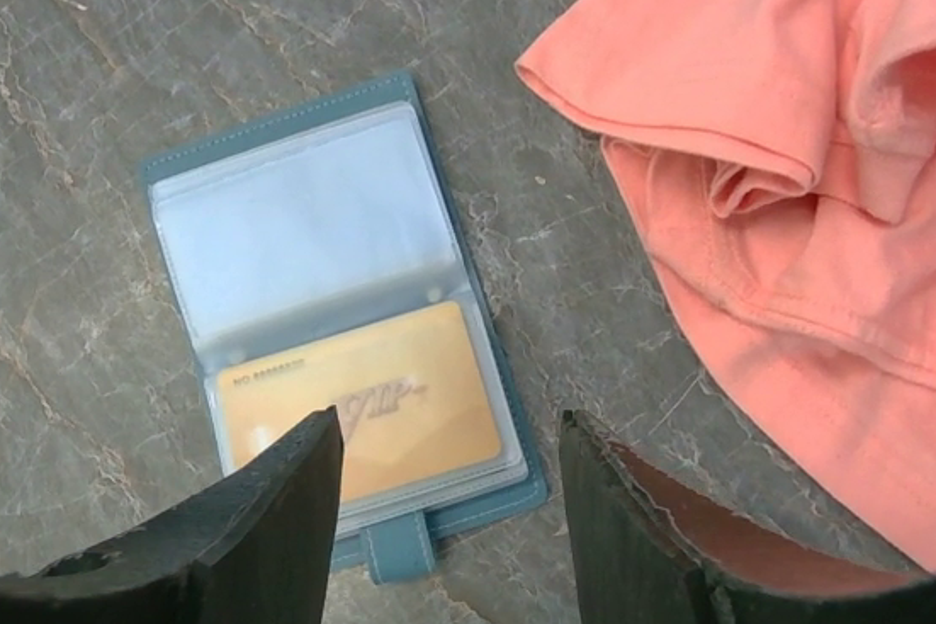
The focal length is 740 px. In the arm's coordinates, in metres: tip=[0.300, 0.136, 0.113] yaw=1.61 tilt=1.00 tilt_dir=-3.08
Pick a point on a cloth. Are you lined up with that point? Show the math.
Cloth: pixel (877, 102)
Where the gripper would land if lowered straight down: (457, 424)
Gap right in the picture ≈ 0.112 m
Gap up in the picture ≈ 0.085 m
Picture right, in the arm's axes = (cos(yaw), sin(yaw)) = (cos(1.61), sin(1.61)) = (-0.039, 0.999)
Picture up, in the arm's axes = (-sin(yaw), cos(yaw)) = (-0.999, -0.039)
Move = gap right · picture right + gap up · picture up = 0.112 · (-0.039, 0.999) + 0.085 · (-0.999, -0.039) = (-0.089, 0.109) m
Goal = tip + move = (0.300, 0.136) + (-0.089, 0.109) = (0.211, 0.245) m
Length of the move = √((-0.089)² + 0.109²) = 0.141 m
Lined up (within 0.02 m)? 0.141 ≥ 0.02, so no
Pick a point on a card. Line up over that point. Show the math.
Card: pixel (393, 369)
Where the gripper would land if lowered straight down: (457, 424)
Gap right in the picture ≈ -0.021 m
Gap up in the picture ≈ 0.017 m
Picture right, in the arm's axes = (cos(yaw), sin(yaw)) = (cos(1.61), sin(1.61)) = (-0.039, 0.999)
Picture up, in the arm's axes = (-sin(yaw), cos(yaw)) = (-0.999, -0.039)
Move = gap right · picture right + gap up · picture up = -0.021 · (-0.039, 0.999) + 0.017 · (-0.999, -0.039) = (-0.016, -0.022) m
Goal = tip + move = (0.300, 0.136) + (-0.016, -0.022) = (0.284, 0.114) m
Length of the move = √((-0.016)² + (-0.022)²) = 0.027 m
Lined up before the move (within 0.02 m)? 0.027 ≥ 0.02, so no
